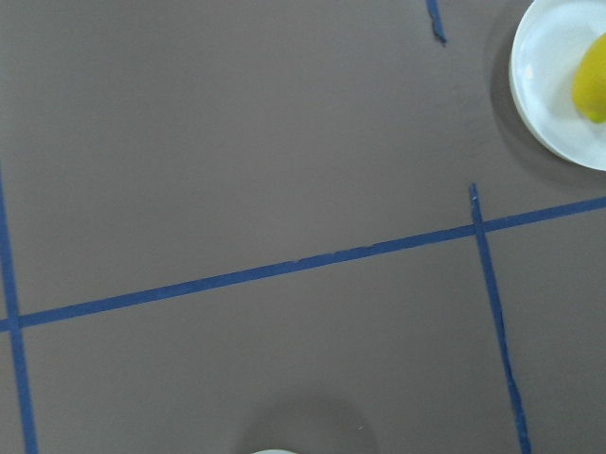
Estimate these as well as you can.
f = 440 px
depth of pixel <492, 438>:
14.5 inches
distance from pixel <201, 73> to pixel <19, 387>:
11.6 inches
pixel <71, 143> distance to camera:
14.3 inches
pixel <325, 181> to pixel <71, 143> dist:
8.4 inches
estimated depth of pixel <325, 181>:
14.8 inches
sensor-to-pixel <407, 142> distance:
15.1 inches
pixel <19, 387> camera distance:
13.7 inches
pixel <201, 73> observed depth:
14.8 inches
